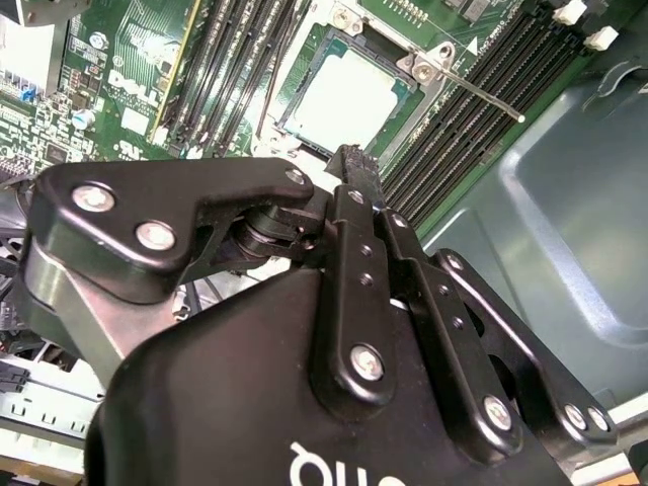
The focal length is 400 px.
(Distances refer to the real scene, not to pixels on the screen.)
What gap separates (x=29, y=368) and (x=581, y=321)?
294 millimetres

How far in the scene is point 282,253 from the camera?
0.396 feet

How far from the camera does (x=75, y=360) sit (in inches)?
10.12

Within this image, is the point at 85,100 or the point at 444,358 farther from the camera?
the point at 85,100

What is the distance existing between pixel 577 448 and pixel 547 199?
0.452ft

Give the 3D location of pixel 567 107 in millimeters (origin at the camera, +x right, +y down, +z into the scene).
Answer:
(128, -70, 207)

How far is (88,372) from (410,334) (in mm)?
245

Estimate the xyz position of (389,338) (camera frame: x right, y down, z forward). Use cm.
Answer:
(1.3, 1.9, 7.7)

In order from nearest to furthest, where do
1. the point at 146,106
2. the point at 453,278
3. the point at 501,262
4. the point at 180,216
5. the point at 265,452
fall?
the point at 265,452 → the point at 180,216 → the point at 453,278 → the point at 501,262 → the point at 146,106

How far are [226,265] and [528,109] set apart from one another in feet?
0.61

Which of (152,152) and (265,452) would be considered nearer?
(265,452)

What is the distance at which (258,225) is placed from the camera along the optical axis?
0.11 m

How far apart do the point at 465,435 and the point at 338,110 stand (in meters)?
0.17

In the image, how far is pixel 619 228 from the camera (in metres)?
0.15

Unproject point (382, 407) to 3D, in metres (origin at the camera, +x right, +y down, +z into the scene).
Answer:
(0.010, 0.027, 0.065)

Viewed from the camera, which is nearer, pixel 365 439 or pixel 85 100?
pixel 365 439

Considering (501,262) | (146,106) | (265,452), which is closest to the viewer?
(265,452)

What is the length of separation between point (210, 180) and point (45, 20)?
0.372 ft

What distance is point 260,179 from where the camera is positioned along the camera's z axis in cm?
10.8

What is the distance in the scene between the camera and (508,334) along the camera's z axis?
0.356 ft

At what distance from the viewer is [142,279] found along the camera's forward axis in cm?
6.9

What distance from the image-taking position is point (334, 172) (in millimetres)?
169

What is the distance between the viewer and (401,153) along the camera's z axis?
231 millimetres
